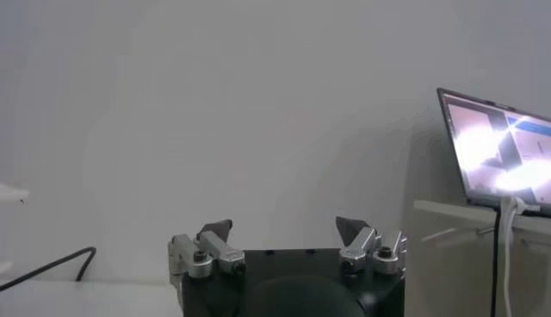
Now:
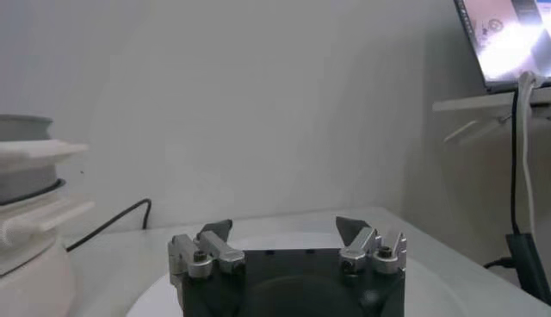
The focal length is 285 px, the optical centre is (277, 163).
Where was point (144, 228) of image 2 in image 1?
[78, 280]
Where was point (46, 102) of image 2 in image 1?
[9, 117]
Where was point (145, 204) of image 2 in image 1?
[88, 253]
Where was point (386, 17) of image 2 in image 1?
[380, 110]
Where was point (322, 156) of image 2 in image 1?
[296, 232]
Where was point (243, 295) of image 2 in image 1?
on the gripper
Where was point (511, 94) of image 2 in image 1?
[494, 214]
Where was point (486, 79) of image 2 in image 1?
[467, 189]
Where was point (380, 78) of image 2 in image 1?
[366, 165]
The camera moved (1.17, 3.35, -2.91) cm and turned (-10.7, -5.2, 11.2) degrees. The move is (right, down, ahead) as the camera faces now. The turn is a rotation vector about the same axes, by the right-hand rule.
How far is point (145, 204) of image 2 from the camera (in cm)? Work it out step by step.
In image 1: (88, 253)
Lens distortion: small
Without the rotation = (88, 253) rotated by (10.7, 5.2, -11.2) degrees = (145, 223)
Disparity in y = 223 − 204 = 19 px
Pixels from centre = 223 − 163 = 60 px
Depth = (focal length × move down − pixels from centre × move ahead) / disparity = (285 × 3.35 − 60 × (-2.91)) / 19 = (954.75 − (-174.6)) / 19 = 1129.35 / 19 = 59.4 cm
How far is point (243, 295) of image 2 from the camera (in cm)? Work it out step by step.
In image 1: it moves with the camera, so can't triangulate
Estimated depth ≈ 12.7 cm
